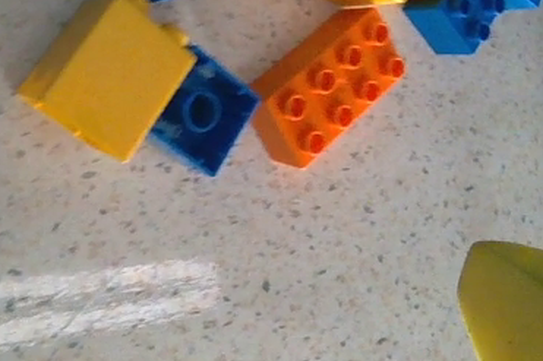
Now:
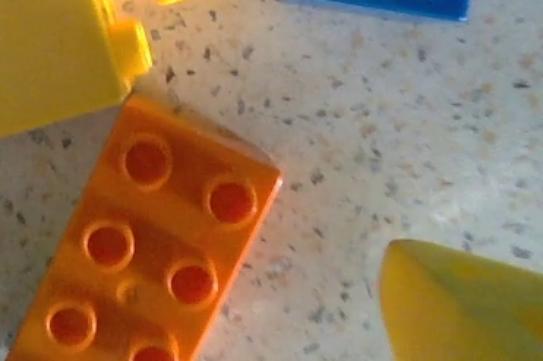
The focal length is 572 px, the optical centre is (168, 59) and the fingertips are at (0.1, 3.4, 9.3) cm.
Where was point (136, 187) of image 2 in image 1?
[373, 42]
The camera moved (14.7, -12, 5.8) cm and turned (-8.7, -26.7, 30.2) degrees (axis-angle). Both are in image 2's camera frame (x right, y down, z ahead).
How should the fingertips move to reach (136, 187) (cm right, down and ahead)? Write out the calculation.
In image 1: (373, 42)
Lens distortion: small
Corrected for the turn = (373, 42) rotated by (8.7, 26.7, -30.2) degrees = (683, -294)
Parallax in x = 683 - 136 = 547 px
Pixels from centre = 683 - 168 = 515 px
Depth = (focal length × move right - pixels from centre × move ahead) / parallax = (572 × 14.7 - 515 × 5.8) / 547 = (8408.4 - 2987) / 547 = 5421.4 / 547 = 9.9 cm
Right of the camera = (x - centre x) × depth / focal length = (136 - 168) × 9.9 / 572 = -0.6 cm
Down from the camera = (y - centre y) × depth / focal length = (187 - 59) × 9.9 / 572 = 2.2 cm
Offset = (right, down, depth) - fingertips = (-0.6, 2.2, 9.9) - (0.1, 3.4, 9.3) = (-0.7, -1.2, 0.6) cm
Between the fingers? maybe
